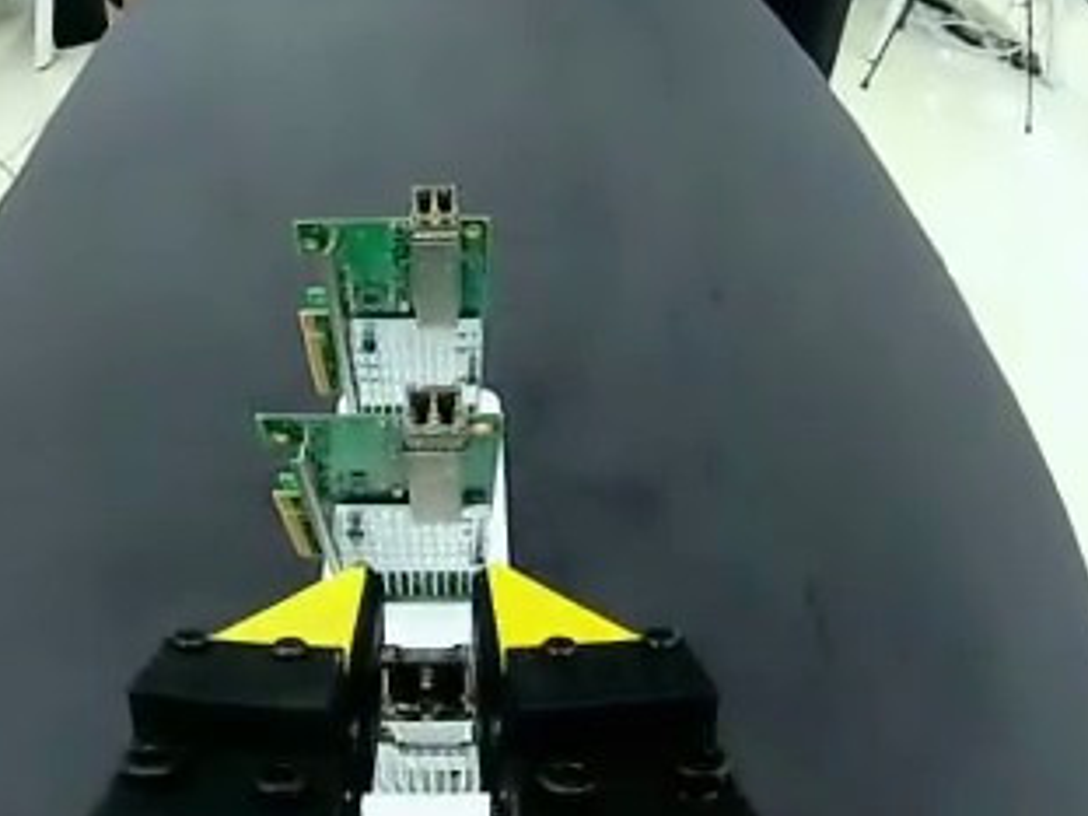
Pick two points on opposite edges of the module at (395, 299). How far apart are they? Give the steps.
Physical span ≈ 6.4 cm
Opposite edges: (305, 304), (483, 295)
Span in pixels = √((483 − 305)² + (304 − 295)²) = 178 px
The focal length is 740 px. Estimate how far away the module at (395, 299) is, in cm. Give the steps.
Depth = focal length × physical span ÷ span in pixels = 740 × 6.4 ÷ 178 = 26.6 cm
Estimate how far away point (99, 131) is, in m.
0.550
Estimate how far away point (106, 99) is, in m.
0.580
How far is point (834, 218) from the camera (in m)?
0.446
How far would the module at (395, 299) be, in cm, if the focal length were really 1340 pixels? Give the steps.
Depth = focal length × physical span ÷ span in pixels = 1340 × 6.4 ÷ 178 = 48.2 cm
